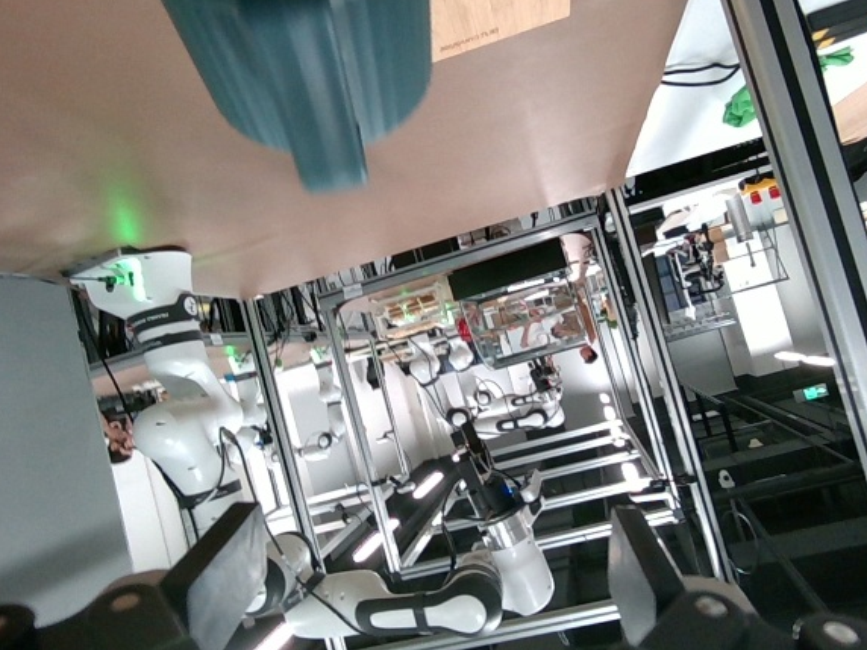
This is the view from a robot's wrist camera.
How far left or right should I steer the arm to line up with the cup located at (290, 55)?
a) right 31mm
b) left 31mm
b
